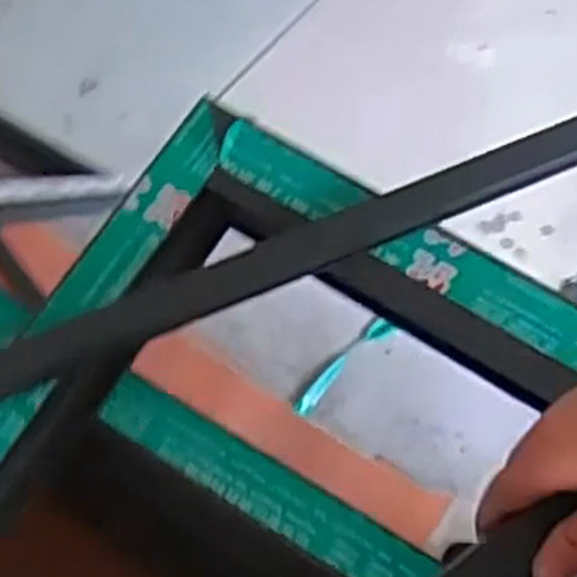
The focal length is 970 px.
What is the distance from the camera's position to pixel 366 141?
1602mm

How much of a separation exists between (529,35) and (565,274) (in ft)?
1.401

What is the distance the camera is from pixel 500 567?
0.508 meters

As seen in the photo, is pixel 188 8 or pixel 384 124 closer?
pixel 384 124

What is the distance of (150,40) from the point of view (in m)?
1.759

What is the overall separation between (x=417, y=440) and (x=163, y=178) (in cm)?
81.6

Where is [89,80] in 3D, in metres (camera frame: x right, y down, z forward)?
(-0.360, -0.377, 1.719)

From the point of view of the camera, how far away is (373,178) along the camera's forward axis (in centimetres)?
161.3

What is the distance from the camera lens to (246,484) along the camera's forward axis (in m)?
0.721

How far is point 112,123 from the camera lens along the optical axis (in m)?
1.699

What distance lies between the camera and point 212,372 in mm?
1421

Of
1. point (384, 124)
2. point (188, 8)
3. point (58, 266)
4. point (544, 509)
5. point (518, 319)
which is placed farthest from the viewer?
point (188, 8)

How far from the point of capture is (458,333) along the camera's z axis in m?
0.720

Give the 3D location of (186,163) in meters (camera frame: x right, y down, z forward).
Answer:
(-0.080, -0.098, 0.749)

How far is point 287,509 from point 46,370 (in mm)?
204

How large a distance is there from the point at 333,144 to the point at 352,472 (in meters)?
0.531

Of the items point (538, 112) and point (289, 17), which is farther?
point (289, 17)

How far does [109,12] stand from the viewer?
1.764m

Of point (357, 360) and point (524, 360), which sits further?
point (357, 360)

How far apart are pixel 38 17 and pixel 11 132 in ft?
0.869

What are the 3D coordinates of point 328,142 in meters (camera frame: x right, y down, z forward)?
(0.065, -0.240, 1.594)

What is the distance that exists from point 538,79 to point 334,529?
1121 millimetres

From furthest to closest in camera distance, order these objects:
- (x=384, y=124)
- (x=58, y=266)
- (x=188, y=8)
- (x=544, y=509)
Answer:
(x=188, y=8), (x=384, y=124), (x=58, y=266), (x=544, y=509)
